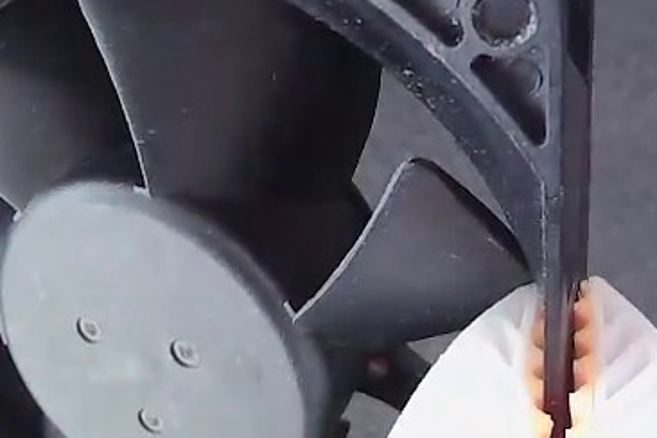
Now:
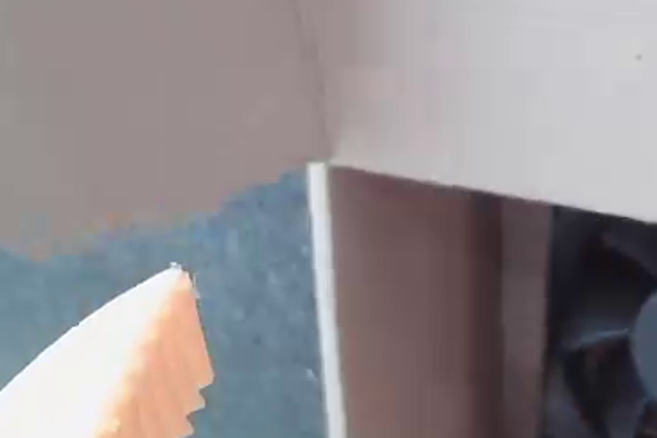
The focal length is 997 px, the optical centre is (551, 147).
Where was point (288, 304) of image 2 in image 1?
out of view
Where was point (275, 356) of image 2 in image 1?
out of view
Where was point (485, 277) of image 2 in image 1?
out of view
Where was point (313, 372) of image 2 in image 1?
out of view
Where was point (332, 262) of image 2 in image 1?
out of view
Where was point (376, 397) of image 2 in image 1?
out of view
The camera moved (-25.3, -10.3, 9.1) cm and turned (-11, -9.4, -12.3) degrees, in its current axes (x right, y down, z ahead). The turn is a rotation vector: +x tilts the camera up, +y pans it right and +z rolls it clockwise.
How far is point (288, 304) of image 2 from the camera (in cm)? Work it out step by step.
Match in image 1: out of view, so can't triangulate
Estimated depth ~ 35.4 cm
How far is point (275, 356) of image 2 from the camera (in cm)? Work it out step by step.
Match in image 1: out of view, so can't triangulate
Estimated depth ~ 36.4 cm
